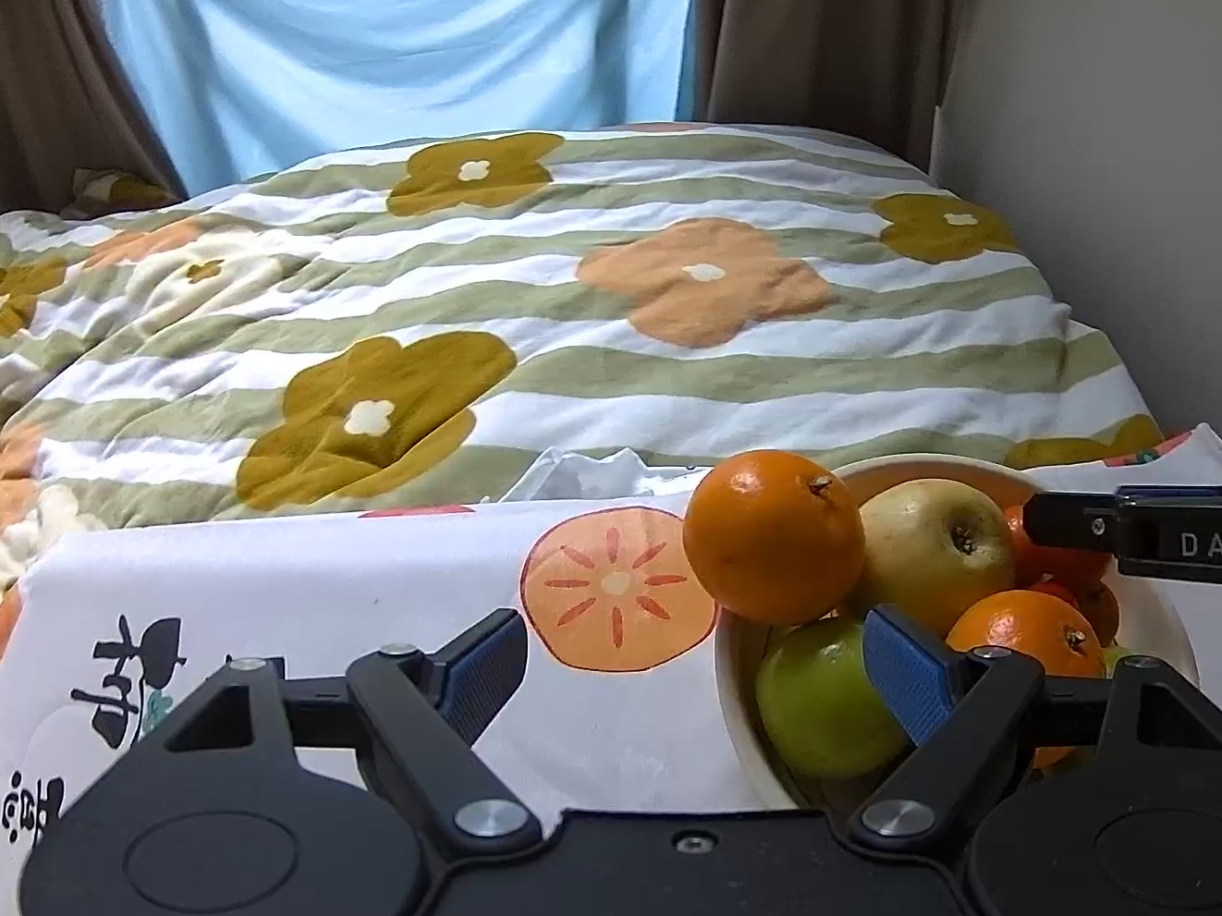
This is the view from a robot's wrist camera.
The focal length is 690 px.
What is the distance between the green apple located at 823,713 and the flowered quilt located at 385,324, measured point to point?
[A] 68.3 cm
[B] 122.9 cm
[A]
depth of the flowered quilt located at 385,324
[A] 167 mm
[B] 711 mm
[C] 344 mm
[B]
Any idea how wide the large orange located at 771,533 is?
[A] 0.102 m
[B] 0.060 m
[B]
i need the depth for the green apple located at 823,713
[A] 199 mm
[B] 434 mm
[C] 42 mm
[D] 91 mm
[A]
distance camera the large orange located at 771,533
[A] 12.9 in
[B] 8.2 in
[B]
